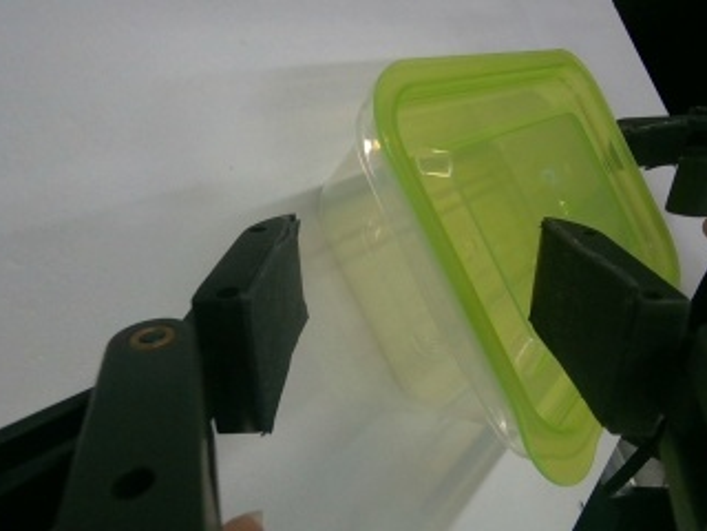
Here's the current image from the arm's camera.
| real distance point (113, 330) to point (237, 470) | 43 millimeters |
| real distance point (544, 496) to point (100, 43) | 208 millimeters |
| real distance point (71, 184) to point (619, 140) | 200 millimeters |
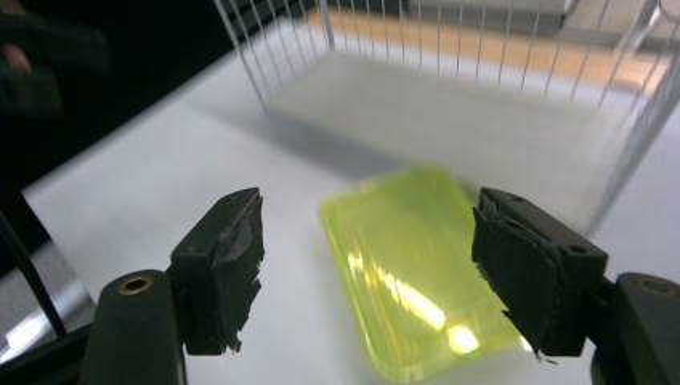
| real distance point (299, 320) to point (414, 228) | 120 millimeters |
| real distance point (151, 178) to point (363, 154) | 269 millimeters |
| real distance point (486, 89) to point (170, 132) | 423 millimeters |
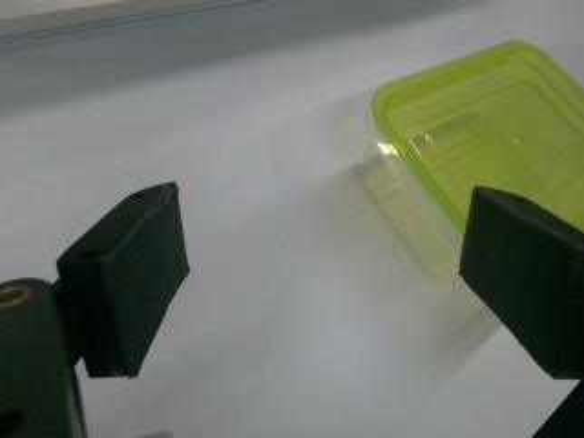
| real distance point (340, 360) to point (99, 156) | 143 millimeters |
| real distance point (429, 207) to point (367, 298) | 52 millimeters |
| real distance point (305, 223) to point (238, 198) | 36 millimeters |
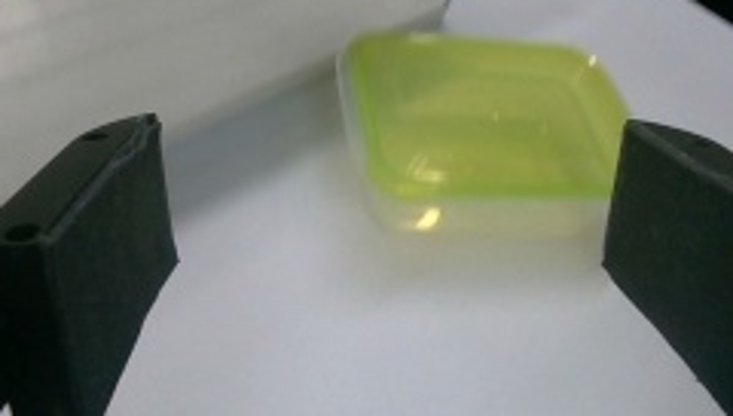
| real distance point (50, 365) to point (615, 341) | 301 millimeters |
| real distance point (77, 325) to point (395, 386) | 225 millimeters |
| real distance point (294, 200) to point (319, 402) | 104 millimeters |
